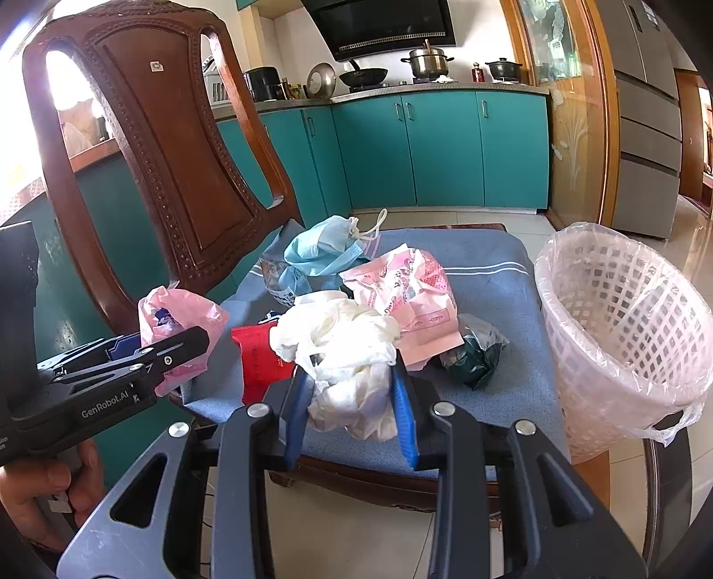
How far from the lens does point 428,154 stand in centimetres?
140.2

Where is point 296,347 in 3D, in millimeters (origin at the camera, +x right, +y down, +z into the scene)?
(-23, 24, 111)

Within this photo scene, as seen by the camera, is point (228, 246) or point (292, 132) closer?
point (228, 246)

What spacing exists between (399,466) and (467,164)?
159.1cm

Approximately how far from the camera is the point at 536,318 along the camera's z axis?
0.238m

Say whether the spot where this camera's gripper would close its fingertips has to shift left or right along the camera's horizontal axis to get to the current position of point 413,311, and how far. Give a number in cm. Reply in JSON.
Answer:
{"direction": "right", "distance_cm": 4.2}

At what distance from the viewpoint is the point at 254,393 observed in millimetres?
217

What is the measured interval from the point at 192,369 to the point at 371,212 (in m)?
1.683

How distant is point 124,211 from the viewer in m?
0.414

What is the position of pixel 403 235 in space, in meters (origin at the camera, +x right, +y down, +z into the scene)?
(0.084, -0.089, 0.448)

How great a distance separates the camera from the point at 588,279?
0.292 metres

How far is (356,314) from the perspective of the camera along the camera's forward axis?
0.114 metres

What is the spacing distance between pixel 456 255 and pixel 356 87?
162.0cm

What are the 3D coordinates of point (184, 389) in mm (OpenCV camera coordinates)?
(-180, 107, 240)

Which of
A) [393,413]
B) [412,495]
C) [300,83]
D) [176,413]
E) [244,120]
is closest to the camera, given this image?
[393,413]

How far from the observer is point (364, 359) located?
3.91 inches

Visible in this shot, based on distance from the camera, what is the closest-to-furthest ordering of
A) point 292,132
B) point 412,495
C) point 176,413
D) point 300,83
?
point 412,495 → point 176,413 → point 292,132 → point 300,83

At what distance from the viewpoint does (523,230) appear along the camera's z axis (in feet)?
4.198

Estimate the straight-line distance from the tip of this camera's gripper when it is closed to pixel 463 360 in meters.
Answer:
0.106

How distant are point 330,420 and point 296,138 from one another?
1.259 metres

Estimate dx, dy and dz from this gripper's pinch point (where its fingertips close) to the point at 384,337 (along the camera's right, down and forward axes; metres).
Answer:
(0.011, -0.018, -0.025)

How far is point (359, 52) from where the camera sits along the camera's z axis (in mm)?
1412

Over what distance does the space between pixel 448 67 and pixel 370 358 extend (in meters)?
2.107

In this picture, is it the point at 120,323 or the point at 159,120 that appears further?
the point at 159,120

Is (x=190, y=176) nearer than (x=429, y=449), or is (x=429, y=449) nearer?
(x=429, y=449)

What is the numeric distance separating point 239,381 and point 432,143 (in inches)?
60.48

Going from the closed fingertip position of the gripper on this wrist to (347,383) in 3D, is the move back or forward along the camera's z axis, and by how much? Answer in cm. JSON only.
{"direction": "back", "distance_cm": 3.3}
